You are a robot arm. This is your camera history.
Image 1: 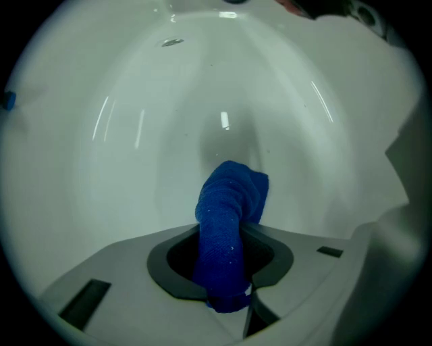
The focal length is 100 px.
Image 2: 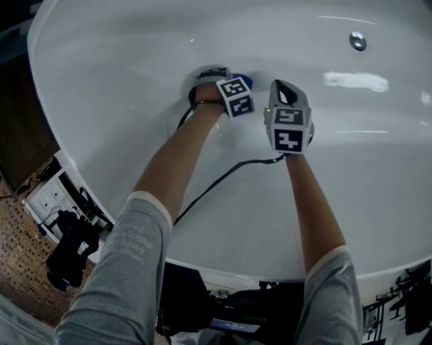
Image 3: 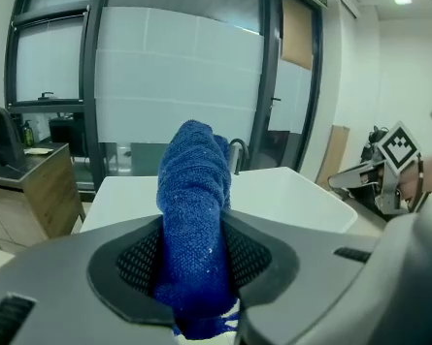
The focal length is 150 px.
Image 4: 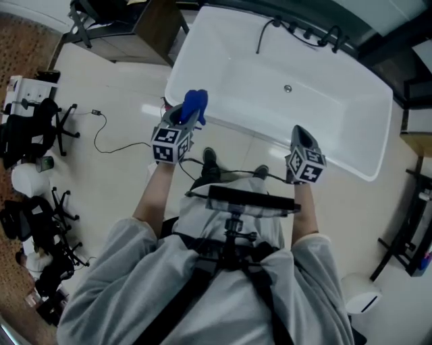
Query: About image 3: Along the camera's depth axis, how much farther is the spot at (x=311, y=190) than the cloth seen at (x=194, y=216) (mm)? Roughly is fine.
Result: Relative to the camera, the spot at (x=311, y=190) is deeper than the cloth seen at (x=194, y=216) by 966 mm.
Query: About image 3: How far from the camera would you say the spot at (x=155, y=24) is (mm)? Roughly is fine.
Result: The spot at (x=155, y=24) sits 707 mm from the camera.
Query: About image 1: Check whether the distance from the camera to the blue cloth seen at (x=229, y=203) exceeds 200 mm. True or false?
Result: false
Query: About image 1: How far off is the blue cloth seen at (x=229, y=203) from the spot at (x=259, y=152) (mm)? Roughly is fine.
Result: The Euclidean distance from the spot at (x=259, y=152) to the blue cloth seen at (x=229, y=203) measures 64 mm.
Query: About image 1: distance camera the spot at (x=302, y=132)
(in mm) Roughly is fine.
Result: The range from the camera to the spot at (x=302, y=132) is 110 mm.
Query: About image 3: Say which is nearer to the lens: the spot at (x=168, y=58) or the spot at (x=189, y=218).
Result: Between the spot at (x=168, y=58) and the spot at (x=189, y=218), the lens is nearest to the spot at (x=189, y=218).
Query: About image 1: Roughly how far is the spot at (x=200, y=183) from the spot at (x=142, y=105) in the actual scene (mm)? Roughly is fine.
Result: A straight line from the spot at (x=200, y=183) to the spot at (x=142, y=105) would be 144 mm long.
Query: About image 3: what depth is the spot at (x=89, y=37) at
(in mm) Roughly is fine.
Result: The distance from the camera to the spot at (x=89, y=37) is 517 mm.
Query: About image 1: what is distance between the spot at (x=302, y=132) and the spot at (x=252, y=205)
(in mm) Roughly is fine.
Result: The distance of the spot at (x=302, y=132) from the spot at (x=252, y=205) is about 121 mm.
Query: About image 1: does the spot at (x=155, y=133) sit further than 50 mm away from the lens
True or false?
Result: true
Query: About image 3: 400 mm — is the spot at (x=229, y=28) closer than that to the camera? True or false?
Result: false
